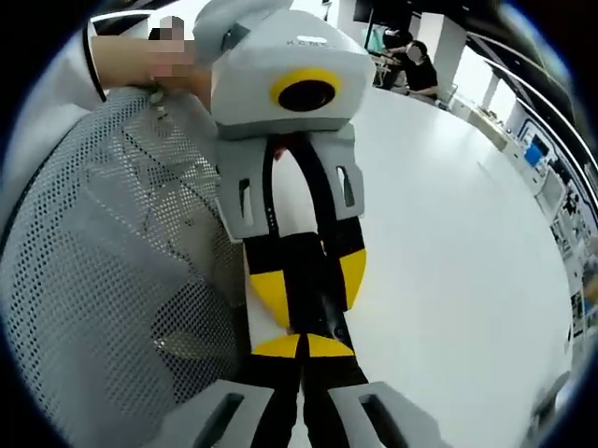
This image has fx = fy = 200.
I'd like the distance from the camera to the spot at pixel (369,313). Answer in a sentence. From the lens, the spot at pixel (369,313) is about 15 centimetres away.
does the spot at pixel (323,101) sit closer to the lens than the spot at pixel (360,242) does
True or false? True.
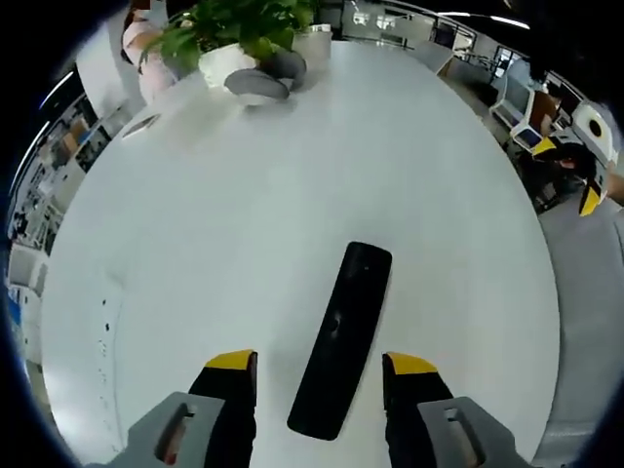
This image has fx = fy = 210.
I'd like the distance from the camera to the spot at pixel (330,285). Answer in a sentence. From the lens, the spot at pixel (330,285) is about 16 centimetres away.
